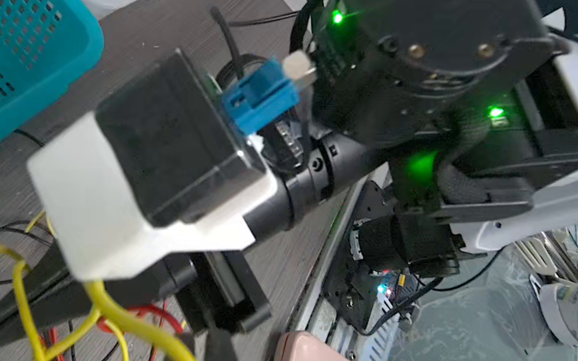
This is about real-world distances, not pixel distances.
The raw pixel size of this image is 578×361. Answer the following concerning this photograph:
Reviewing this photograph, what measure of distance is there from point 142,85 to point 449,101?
4.13 inches

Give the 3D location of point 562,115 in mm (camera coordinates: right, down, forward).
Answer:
(121, -30, 221)

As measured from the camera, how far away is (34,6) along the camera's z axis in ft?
0.983

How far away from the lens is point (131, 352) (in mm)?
356

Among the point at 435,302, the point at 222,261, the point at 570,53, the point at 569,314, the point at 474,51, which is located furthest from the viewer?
the point at 569,314

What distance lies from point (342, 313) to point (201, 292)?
410mm

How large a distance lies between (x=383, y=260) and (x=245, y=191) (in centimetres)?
49.1

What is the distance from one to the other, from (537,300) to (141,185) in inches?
38.38

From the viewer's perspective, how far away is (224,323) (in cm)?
15.9

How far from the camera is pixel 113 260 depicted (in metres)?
0.080

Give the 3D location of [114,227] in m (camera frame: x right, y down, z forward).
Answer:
(-0.036, 0.009, 0.079)

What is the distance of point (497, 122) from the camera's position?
0.701 ft

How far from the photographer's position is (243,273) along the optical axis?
15.7cm

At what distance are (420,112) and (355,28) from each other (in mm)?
42

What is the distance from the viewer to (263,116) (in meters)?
0.097

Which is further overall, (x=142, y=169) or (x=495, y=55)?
(x=495, y=55)

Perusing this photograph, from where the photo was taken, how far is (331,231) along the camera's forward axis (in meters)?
0.585

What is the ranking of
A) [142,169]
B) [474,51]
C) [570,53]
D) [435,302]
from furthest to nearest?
1. [435,302]
2. [570,53]
3. [474,51]
4. [142,169]

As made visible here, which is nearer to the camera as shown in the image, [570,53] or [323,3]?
[323,3]

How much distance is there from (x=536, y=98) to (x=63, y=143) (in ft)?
0.714

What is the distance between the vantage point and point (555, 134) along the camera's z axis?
21.5 cm

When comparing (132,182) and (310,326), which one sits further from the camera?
(310,326)

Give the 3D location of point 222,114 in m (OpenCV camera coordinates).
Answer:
(-0.014, -0.013, 0.082)
